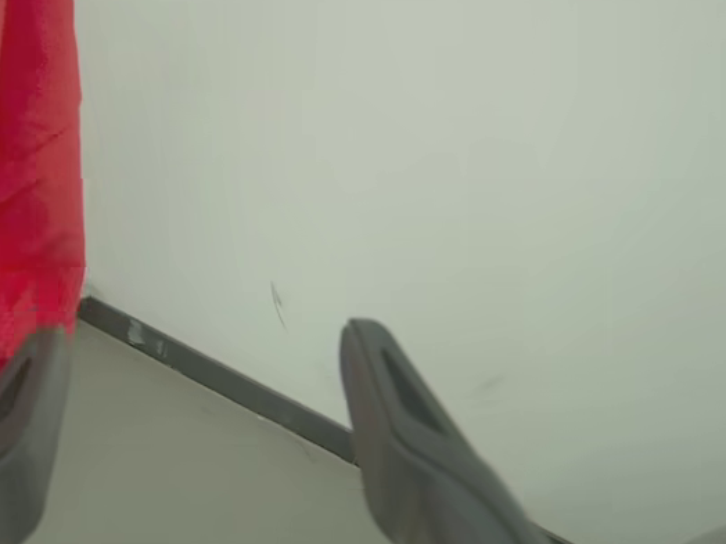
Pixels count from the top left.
Next, the distance between the point at [190, 133] and the point at [340, 15].
a: 66mm b: 229mm c: 123mm
Answer:
b
Need the closer of the point at [603, 521] and the point at [262, 445] to the camera.
a: the point at [603, 521] b: the point at [262, 445]
Answer:
a
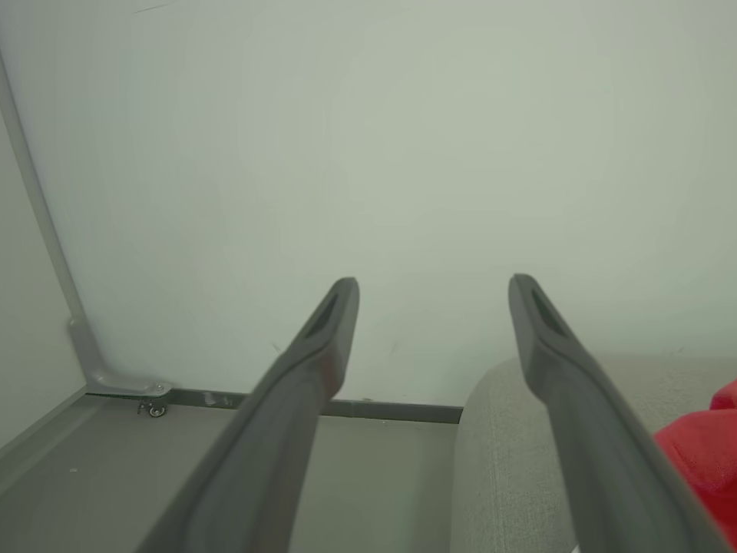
Next, the distance between the point at [208, 355] and the point at [404, 201].
a: 631mm b: 6287mm c: 1357mm d: 2921mm
Answer:
a
